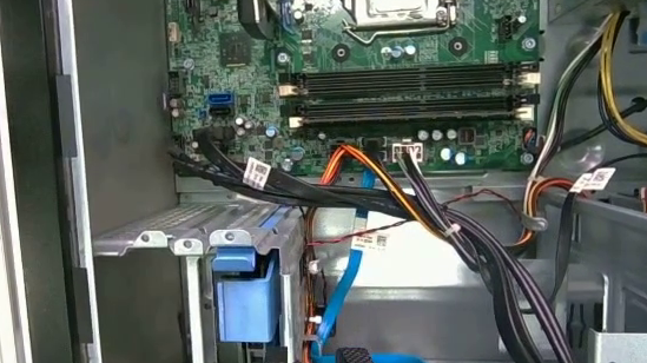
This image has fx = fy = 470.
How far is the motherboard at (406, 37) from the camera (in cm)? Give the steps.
Physical size: about 24.5 cm
Edges: (167, 37), (539, 37)
Apparent size = 539 - 167 = 372 px
Depth = focal length * physical size / apparent size = 470 * 24.5 / 372 = 31.0 cm
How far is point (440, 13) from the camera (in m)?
0.298
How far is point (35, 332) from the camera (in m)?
0.187
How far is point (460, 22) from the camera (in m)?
0.300
